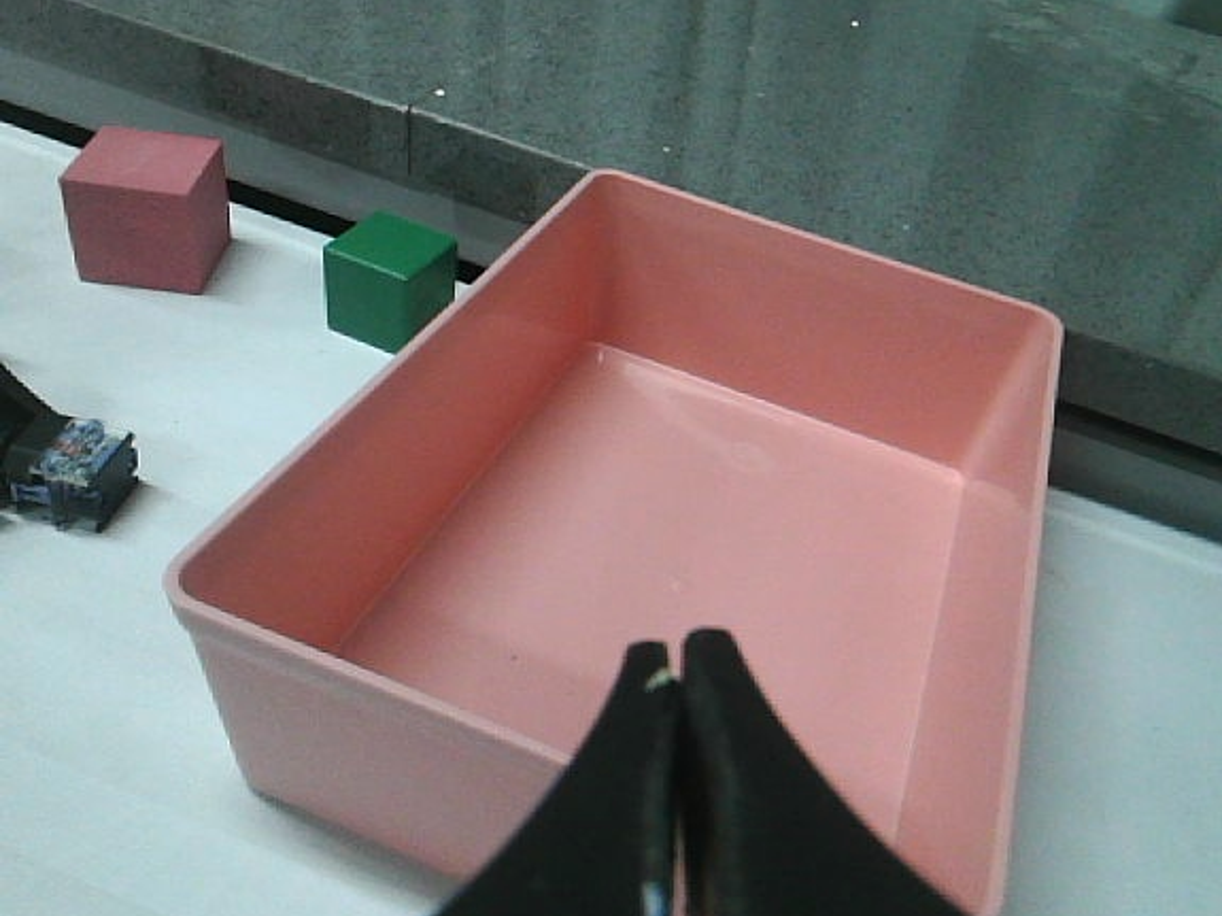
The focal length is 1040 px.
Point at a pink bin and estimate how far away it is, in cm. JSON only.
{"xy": [696, 413], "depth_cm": 54.7}
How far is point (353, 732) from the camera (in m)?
0.30
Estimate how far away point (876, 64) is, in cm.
74.4
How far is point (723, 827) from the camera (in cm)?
7.7
